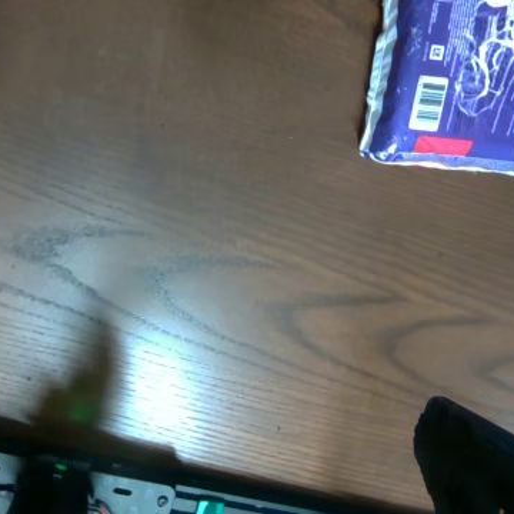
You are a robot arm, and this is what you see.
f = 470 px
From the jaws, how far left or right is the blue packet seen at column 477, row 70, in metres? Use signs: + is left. -0.186
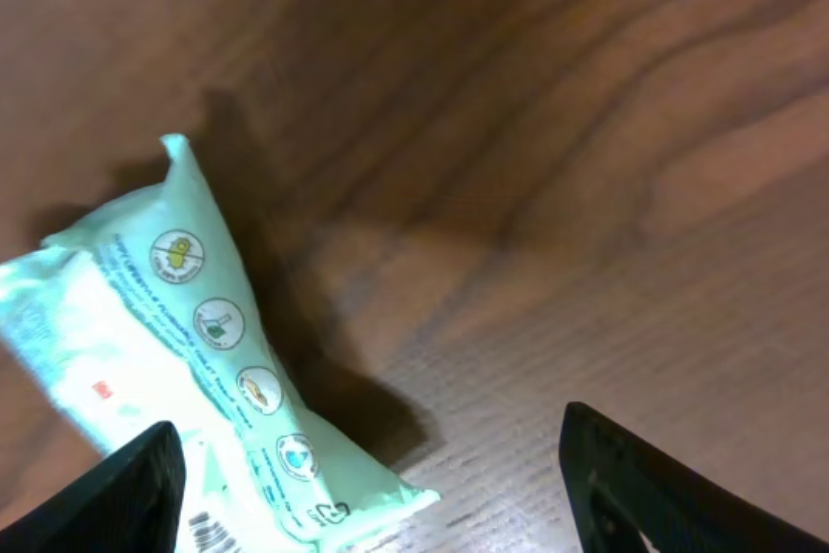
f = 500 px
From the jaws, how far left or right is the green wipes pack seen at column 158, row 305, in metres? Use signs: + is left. 0.048
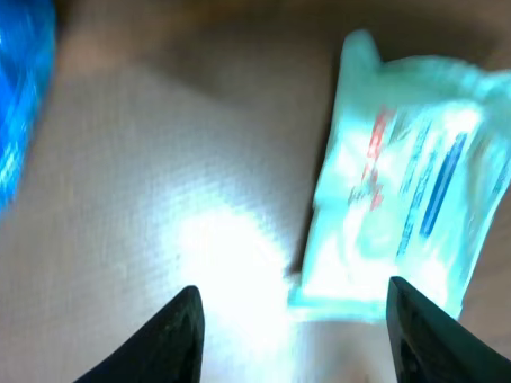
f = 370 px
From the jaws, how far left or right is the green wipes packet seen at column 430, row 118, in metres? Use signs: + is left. -0.058
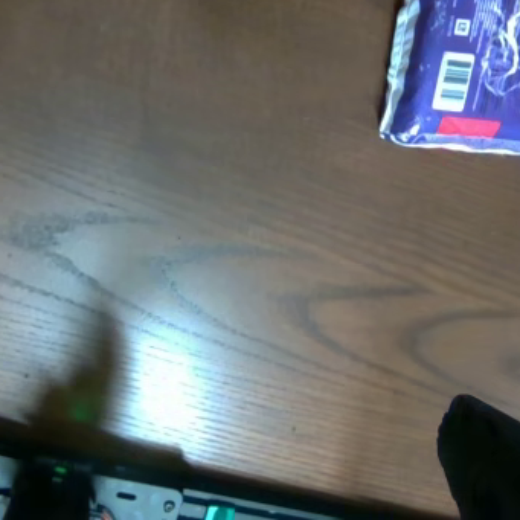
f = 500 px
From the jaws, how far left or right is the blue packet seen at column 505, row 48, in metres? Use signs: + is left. -0.186
